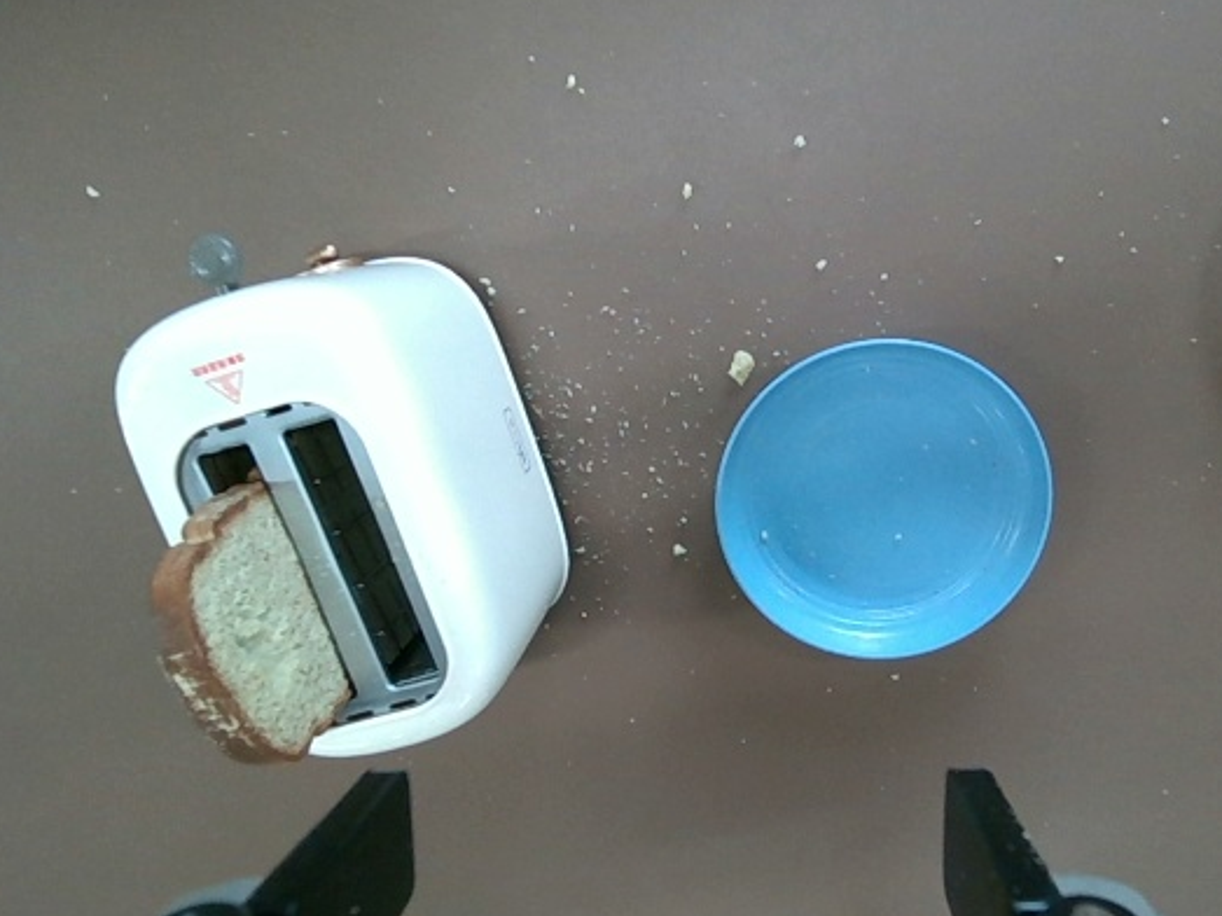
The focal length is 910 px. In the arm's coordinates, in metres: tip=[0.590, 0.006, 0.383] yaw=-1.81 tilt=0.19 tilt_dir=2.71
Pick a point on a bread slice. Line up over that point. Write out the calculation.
Bread slice: at (251, 657)
Going straight down, the gripper lands at: (745, 371)
Gap right in the picture ~ -0.193 m
Gap up in the picture ~ -0.072 m
Picture right, in the arm's axes = (cos(yaw), sin(yaw)) = (cos(-1.81), sin(-1.81)) = (-0.237, -0.972)
Picture up, in the arm's axes = (-sin(yaw), cos(yaw)) = (0.972, -0.237)
Move = gap right * picture right + gap up * picture up = -0.193 * (-0.237, -0.972) + (-0.072) * (0.972, -0.237) = (-0.024, 0.205) m
New position = tip + move = (0.590, 0.006) + (-0.024, 0.205) = (0.566, 0.211) m
Distance to move = sqrt((-0.024)**2 + 0.205**2) = 0.206 m
Lined up already (within 0.02 m)? 0.206 >= 0.02, so no
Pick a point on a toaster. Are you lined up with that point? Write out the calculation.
Toaster: at (349, 379)
Going straight down, the gripper lands at: (745, 371)
Gap right in the picture ~ -0.162 m
Gap up in the picture ~ 0.031 m
Picture right, in the arm's axes = (cos(yaw), sin(yaw)) = (cos(-1.81), sin(-1.81)) = (-0.237, -0.972)
Picture up, in the arm's axes = (-sin(yaw), cos(yaw)) = (0.972, -0.237)
Move = gap right * picture right + gap up * picture up = -0.162 * (-0.237, -0.972) + 0.031 * (0.972, -0.237) = (0.069, 0.150) m
New position = tip + move = (0.590, 0.006) + (0.069, 0.150) = (0.659, 0.156) m
Distance to move = sqrt(0.069**2 + 0.150**2) = 0.165 m
Lined up (within 0.02 m)? 0.165 >= 0.02, so no
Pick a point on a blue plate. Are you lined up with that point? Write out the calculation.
Blue plate: at (884, 484)
Going straight down, the gripper lands at: (745, 371)
Gap right in the picture ~ 0.083 m
Gap up in the picture ~ -0.069 m
Picture right, in the arm's axes = (cos(yaw), sin(yaw)) = (cos(-1.81), sin(-1.81)) = (-0.237, -0.972)
Picture up, in the arm's axes = (-sin(yaw), cos(yaw)) = (0.972, -0.237)
Move = gap right * picture right + gap up * picture up = 0.083 * (-0.237, -0.972) + (-0.069) * (0.972, -0.237) = (-0.087, -0.064) m
New position = tip + move = (0.590, 0.006) + (-0.087, -0.064) = (0.503, -0.058) m
Distance to move = sqrt((-0.087)**2 + (-0.064)**2) = 0.108 m
Lined up (within 0.02 m)? 0.108 >= 0.02, so no
